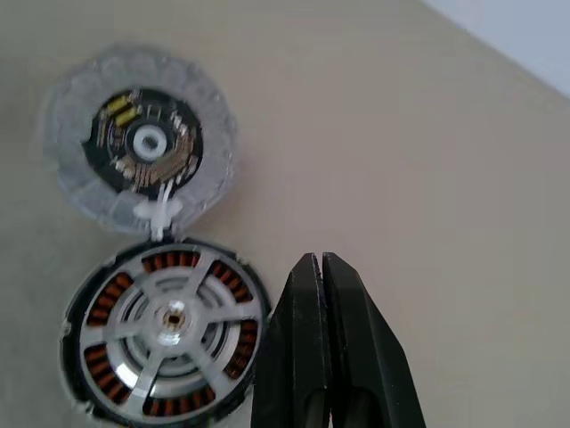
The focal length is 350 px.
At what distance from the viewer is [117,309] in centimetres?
15.4

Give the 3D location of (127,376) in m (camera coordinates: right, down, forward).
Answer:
(-0.064, 0.068, 0.145)

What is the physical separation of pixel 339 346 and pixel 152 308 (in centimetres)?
11.4

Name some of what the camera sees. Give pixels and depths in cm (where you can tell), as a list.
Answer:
- pale table (428, 144)
- round motor housing (76, 358): 14.5 cm
- lid (141, 144): 17.1 cm
- spoked rotor (166, 323): 15.6 cm

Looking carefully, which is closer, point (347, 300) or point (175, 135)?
point (347, 300)

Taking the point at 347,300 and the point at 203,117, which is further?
the point at 203,117

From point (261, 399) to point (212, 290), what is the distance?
0.363 ft

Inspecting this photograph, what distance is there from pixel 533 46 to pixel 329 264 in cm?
46.9

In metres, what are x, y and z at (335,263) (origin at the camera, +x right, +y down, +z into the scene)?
(0.014, 0.013, 0.091)

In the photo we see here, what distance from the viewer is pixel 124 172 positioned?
0.560ft

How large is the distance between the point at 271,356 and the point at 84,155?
144 millimetres

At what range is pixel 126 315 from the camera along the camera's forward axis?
0.155 metres

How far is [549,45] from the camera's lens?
393 millimetres

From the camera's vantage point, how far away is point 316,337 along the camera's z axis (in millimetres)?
68

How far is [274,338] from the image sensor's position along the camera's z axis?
0.234 feet

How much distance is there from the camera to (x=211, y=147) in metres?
0.182

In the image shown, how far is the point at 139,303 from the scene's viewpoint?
158 mm
